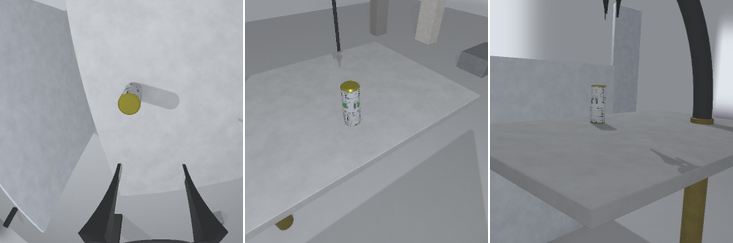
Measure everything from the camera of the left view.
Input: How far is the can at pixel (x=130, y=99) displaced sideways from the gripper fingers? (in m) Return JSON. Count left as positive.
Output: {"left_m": 0.041}
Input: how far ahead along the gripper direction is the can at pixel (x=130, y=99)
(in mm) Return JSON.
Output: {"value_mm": 218}
